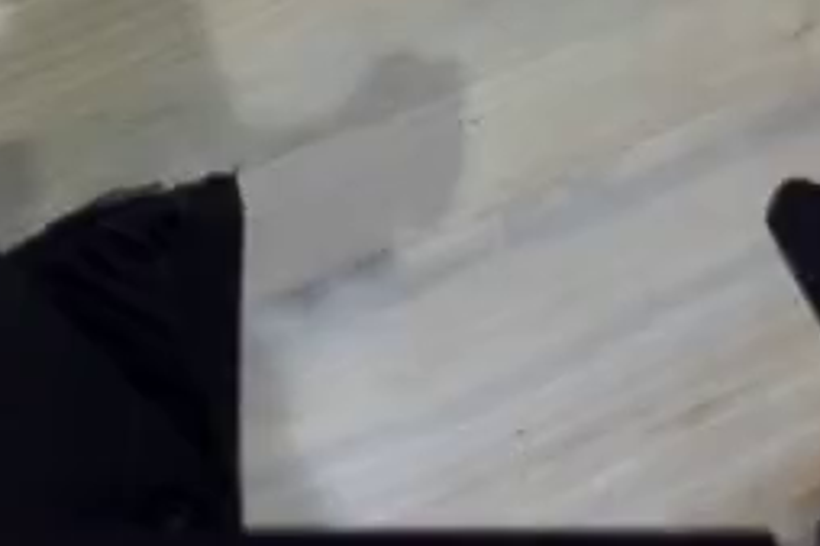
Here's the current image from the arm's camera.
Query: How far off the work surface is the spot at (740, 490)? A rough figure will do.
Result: 0 cm
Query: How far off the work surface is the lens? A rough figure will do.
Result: 40 cm
